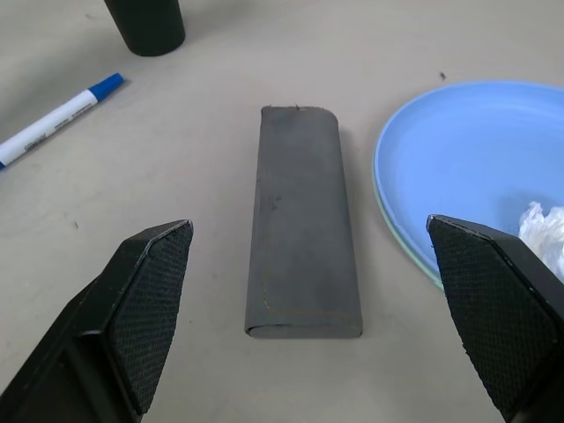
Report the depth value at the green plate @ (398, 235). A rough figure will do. I'd say 21 cm.
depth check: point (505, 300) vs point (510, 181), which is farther That's point (510, 181).
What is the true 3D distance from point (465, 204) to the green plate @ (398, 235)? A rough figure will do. That's roughly 5 cm.
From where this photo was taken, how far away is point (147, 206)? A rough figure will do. I'd say 25 cm.
